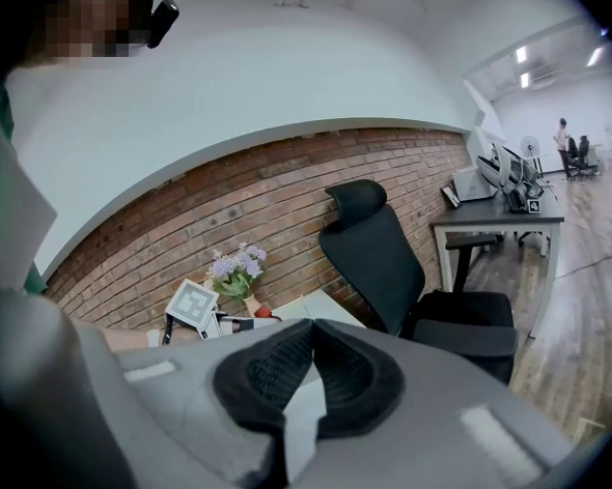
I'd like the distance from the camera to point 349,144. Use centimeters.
Estimated at 72.3 centimeters.
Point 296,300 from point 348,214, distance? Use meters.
Best guess: 0.355 meters.
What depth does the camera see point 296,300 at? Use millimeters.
Approximately 510 millimeters.
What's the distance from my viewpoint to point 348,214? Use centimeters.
Estimated at 55.3 centimeters.
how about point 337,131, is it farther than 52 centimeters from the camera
Yes
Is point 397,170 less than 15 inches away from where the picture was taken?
No
